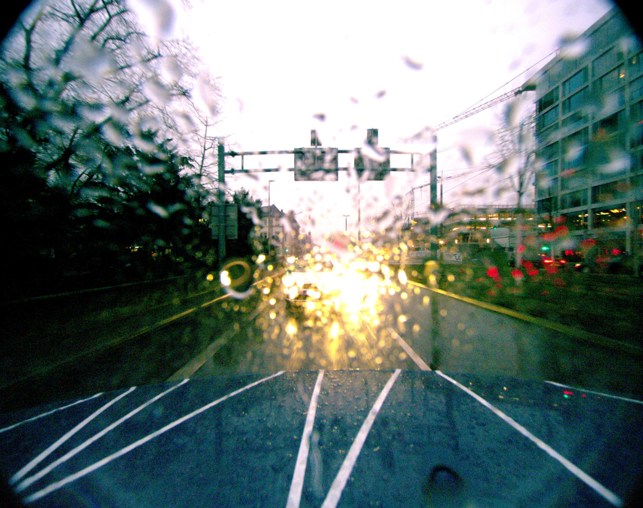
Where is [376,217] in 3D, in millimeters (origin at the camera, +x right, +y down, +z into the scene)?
(6338, -4563, 26612)

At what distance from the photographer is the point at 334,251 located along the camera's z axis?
6.99 metres

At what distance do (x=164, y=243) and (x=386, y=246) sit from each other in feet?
151

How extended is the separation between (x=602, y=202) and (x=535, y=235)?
1152 inches

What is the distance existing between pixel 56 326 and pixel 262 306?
4.51m

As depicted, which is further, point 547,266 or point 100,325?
point 547,266

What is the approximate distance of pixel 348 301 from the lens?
303 inches

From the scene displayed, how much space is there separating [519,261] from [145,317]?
10.6 metres

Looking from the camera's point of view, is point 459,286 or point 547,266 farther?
point 547,266

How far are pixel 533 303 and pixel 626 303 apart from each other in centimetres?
258

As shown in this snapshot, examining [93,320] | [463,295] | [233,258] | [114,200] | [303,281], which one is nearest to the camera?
[93,320]

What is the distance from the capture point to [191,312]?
255 inches

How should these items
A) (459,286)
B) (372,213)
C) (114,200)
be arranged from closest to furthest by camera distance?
(459,286), (114,200), (372,213)

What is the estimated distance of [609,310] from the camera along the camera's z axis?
5883 mm

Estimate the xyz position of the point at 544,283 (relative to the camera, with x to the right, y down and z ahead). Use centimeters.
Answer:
(1029, 126, 1046)

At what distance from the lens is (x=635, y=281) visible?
11.4 m

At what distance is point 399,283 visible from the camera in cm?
1203

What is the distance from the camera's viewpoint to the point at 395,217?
1710cm

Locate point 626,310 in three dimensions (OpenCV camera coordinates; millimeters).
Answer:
(7796, 1382, 5786)

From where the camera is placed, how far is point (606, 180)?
3162 cm

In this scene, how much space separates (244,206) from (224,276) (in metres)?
11.6

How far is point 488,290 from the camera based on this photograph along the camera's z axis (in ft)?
29.8

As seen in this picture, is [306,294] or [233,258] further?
[233,258]
